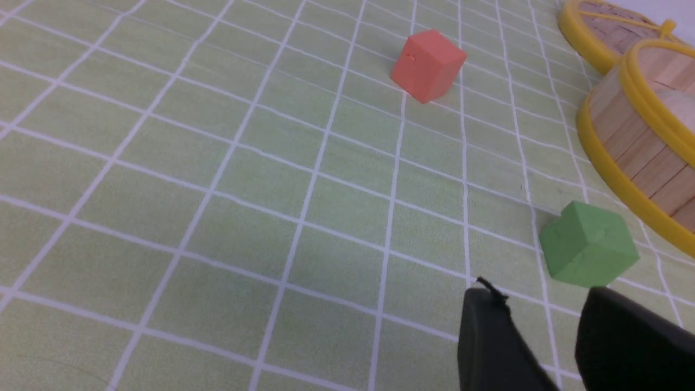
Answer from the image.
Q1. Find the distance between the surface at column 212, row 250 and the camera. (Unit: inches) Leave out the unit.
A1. 8.8

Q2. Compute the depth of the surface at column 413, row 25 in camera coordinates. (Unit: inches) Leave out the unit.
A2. 17.5

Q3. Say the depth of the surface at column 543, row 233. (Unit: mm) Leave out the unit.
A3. 306

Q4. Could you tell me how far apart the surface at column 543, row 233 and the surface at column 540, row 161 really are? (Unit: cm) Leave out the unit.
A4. 8.2

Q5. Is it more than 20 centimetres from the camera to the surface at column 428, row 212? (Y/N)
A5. Y

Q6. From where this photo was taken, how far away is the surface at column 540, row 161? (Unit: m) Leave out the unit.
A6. 0.367

